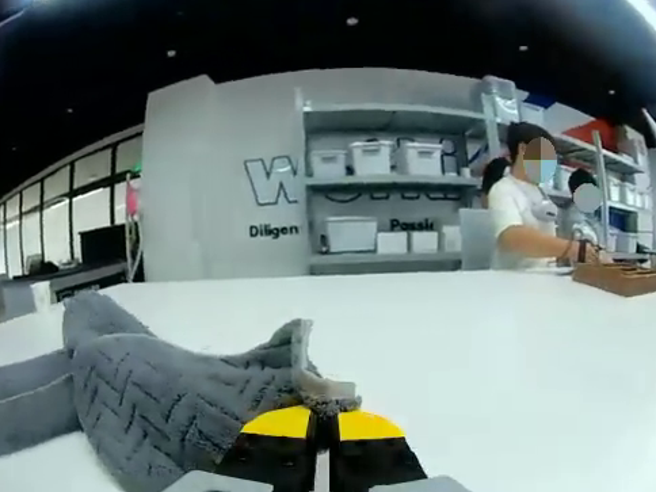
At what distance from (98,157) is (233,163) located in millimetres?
2503

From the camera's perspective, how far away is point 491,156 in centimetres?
189.1

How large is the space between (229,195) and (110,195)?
2.094m

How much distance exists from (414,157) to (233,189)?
1.635 meters

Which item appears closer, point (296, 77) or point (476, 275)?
point (476, 275)

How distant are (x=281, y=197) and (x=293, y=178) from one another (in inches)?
8.24

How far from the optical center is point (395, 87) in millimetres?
2526

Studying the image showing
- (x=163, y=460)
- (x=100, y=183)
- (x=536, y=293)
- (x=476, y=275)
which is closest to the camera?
(x=163, y=460)

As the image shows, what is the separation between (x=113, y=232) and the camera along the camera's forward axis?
2785 millimetres

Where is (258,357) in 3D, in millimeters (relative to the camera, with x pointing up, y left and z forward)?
(-67, 42, 162)

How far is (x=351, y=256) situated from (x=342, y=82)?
1.781m

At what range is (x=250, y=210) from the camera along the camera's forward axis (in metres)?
2.608

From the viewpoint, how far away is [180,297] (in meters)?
0.685

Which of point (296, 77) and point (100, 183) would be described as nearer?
point (296, 77)

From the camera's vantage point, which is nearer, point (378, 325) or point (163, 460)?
point (163, 460)

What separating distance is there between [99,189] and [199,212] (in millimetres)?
2136

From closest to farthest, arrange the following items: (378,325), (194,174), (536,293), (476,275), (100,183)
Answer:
1. (378,325)
2. (536,293)
3. (476,275)
4. (194,174)
5. (100,183)

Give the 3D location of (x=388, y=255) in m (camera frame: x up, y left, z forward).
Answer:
(-0.067, -0.451, 2.117)

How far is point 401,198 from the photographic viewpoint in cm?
259.0

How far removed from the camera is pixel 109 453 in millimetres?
102

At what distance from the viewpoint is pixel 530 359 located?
261 millimetres

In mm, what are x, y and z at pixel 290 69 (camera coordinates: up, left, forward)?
(1871, 361, 2601)

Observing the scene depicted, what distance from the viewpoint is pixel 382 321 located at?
45.7cm
